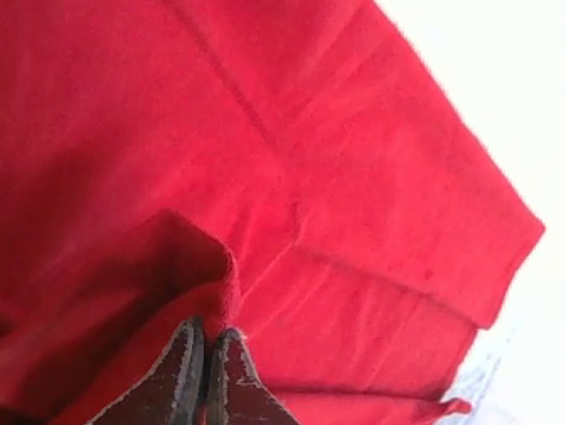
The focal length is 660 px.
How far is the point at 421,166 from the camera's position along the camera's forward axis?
0.378 meters

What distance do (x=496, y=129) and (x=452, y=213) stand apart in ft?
0.243

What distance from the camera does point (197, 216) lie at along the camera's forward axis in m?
0.249

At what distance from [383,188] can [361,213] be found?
0.020 m

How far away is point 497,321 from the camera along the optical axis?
69.4 cm

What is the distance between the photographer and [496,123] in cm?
46.9

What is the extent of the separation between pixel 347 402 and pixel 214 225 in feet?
0.771

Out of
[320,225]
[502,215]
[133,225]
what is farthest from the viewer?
[502,215]

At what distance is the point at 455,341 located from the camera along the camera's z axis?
1.938 feet

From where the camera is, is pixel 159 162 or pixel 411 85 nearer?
pixel 159 162

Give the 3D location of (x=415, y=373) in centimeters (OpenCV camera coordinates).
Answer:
(10.8, 13.2, 53.9)

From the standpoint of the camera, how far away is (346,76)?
282mm

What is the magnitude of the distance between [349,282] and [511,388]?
511 millimetres

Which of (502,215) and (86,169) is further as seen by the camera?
(502,215)

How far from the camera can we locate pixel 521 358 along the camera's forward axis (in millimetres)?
792

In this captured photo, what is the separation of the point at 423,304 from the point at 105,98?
0.340 meters

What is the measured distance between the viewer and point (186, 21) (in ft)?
0.691

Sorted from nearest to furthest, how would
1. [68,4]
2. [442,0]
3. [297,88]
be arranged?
1. [68,4]
2. [297,88]
3. [442,0]

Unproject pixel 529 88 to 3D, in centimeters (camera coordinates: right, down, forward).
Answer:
(17.7, -8.8, 49.4)

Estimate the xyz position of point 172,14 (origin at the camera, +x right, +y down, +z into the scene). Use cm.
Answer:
(-3.4, -6.1, 20.5)

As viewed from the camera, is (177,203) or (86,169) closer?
(86,169)

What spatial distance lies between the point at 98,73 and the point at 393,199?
21.3 cm

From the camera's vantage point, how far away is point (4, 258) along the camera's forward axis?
0.190m
